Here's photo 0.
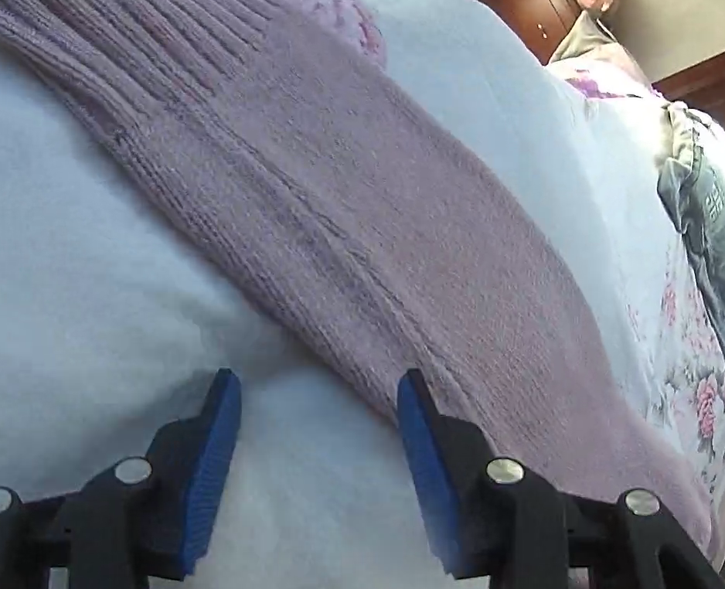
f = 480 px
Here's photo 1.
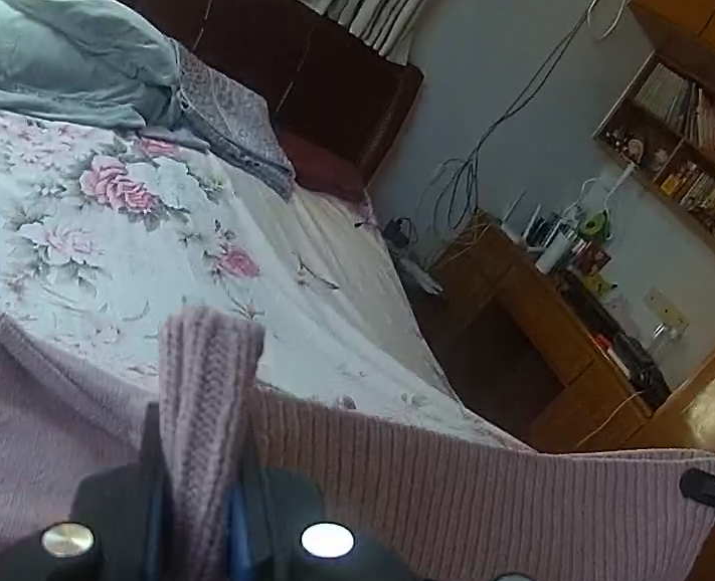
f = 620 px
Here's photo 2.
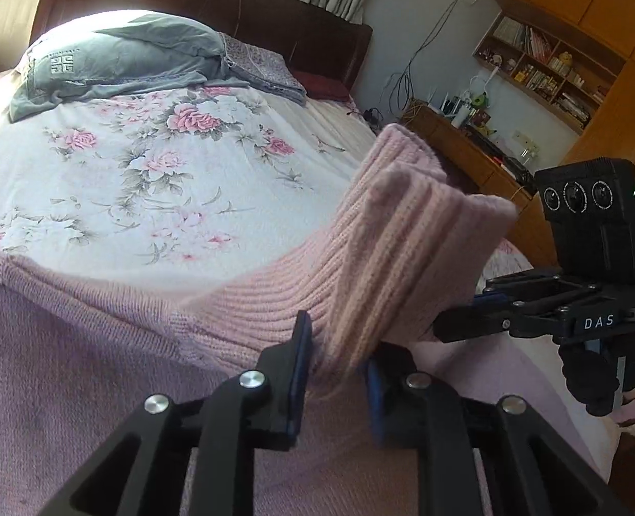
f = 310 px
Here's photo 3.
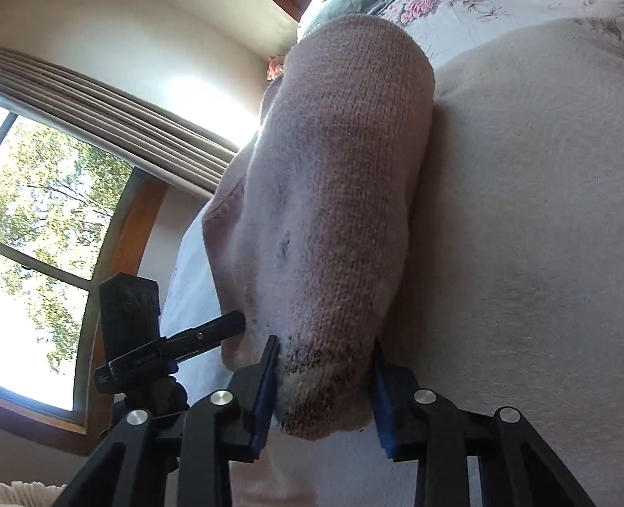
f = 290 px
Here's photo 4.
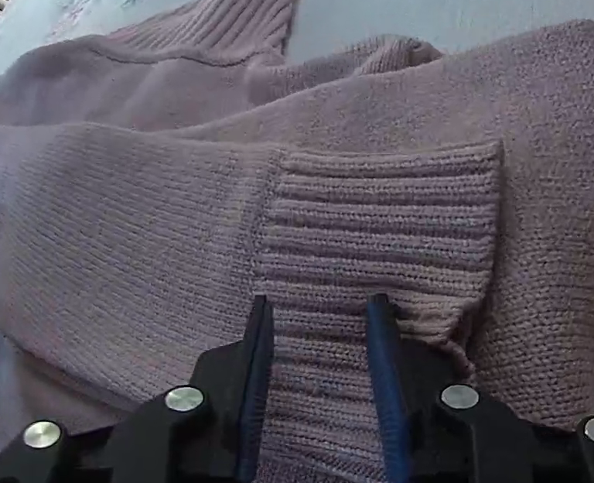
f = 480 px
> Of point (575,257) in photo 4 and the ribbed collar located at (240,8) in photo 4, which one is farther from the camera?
the ribbed collar located at (240,8) in photo 4
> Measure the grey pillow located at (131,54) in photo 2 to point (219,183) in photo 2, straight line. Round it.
61 centimeters
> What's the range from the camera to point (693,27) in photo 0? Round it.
113 centimeters
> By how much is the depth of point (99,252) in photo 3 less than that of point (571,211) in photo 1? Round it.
173 centimeters
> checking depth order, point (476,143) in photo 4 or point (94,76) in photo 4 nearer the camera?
point (476,143) in photo 4
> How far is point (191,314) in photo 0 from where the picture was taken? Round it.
12 centimeters
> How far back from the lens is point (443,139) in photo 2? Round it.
203 centimeters
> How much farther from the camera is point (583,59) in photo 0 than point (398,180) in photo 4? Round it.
77 centimeters
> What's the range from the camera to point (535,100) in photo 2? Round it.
179 centimeters
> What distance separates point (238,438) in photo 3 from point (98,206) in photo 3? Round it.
150 centimeters
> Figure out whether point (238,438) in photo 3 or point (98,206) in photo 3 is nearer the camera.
point (238,438) in photo 3
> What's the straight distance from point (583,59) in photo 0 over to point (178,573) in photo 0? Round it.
114 centimeters
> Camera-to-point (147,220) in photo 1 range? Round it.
96 centimeters
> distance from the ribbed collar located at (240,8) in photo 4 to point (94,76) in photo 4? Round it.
11 centimeters
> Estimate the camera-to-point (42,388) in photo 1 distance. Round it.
32 centimeters
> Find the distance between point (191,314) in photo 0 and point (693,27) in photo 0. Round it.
181 centimeters
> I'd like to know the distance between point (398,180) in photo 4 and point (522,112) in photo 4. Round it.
4 centimeters
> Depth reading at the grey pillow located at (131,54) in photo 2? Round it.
68 centimeters
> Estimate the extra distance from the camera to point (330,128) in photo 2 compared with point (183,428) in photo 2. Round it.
107 centimeters
